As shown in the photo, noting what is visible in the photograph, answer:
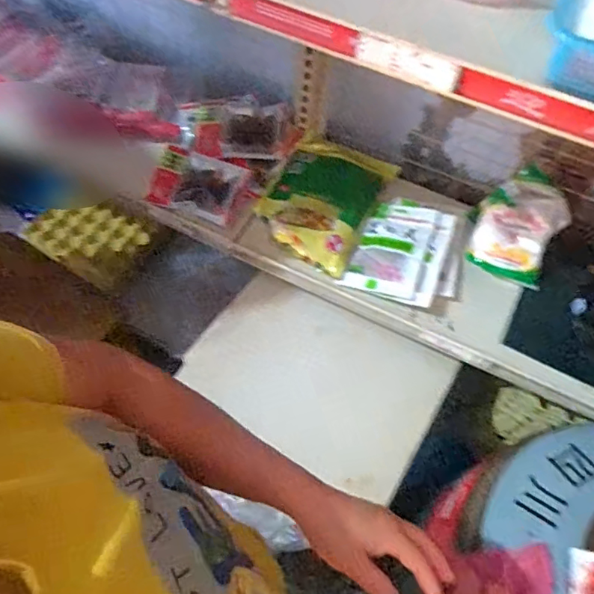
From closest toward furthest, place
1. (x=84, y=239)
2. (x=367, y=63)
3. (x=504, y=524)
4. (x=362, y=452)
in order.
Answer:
(x=367, y=63) < (x=504, y=524) < (x=362, y=452) < (x=84, y=239)

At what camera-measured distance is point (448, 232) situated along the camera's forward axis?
947 millimetres

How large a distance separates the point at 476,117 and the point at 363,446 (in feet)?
2.028

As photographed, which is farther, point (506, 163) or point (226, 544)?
point (506, 163)

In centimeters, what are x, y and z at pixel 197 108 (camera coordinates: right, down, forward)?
(-19.2, -36.5, 101.6)

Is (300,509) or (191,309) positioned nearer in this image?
(300,509)

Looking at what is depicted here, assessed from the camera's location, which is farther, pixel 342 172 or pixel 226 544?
pixel 342 172

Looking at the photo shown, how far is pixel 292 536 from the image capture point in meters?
0.893

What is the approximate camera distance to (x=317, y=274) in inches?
36.61

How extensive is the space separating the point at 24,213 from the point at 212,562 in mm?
1301

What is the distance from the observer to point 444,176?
1.037 m

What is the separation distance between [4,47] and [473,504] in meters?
1.153

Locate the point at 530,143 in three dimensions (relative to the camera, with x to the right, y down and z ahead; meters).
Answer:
(0.416, -0.274, 0.932)

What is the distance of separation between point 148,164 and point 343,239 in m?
0.418

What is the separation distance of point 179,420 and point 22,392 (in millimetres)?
139

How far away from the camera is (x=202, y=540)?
0.320 m

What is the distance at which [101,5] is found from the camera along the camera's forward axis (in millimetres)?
1015

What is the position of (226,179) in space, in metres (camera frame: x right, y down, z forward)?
(-0.129, -0.213, 0.954)

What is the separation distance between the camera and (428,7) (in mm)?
585

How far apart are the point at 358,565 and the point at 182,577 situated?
188 mm

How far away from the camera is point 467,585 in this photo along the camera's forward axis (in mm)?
541

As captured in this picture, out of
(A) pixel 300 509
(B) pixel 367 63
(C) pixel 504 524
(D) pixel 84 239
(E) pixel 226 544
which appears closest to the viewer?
(E) pixel 226 544

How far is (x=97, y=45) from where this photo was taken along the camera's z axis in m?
1.001
